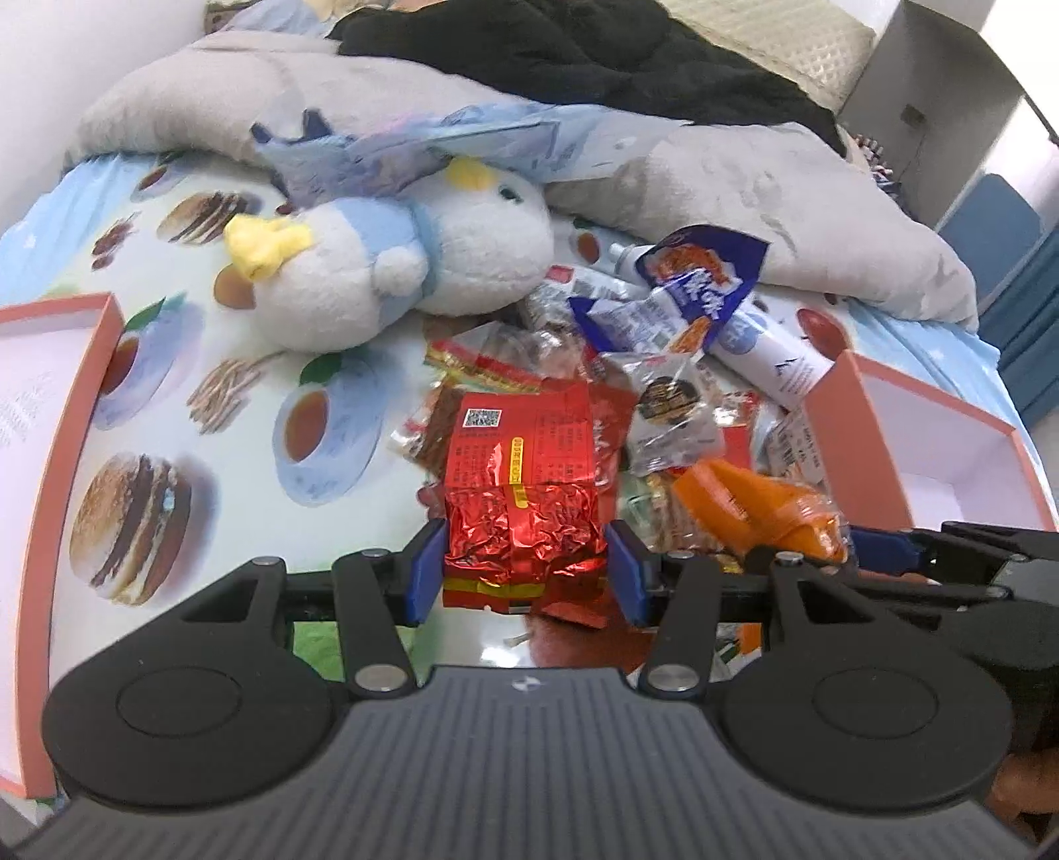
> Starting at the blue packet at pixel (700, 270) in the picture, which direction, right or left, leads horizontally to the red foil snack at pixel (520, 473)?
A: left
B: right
A
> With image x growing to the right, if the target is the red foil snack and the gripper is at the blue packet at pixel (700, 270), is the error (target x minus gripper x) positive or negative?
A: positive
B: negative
B
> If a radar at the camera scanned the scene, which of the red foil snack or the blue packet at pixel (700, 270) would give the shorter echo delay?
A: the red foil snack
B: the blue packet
A
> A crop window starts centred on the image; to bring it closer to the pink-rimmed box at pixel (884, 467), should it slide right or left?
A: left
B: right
B
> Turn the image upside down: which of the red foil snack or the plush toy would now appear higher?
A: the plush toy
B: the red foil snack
B
